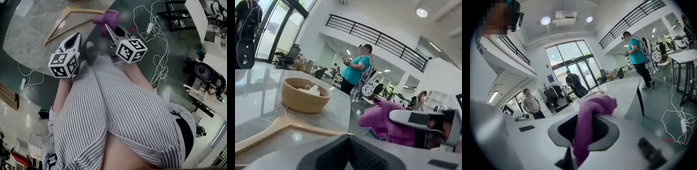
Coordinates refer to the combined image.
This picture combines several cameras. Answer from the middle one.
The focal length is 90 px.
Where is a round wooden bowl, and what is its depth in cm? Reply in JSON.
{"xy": [305, 94], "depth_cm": 31.4}
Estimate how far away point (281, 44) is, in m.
3.087
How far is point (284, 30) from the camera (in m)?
2.854
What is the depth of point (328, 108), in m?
0.487
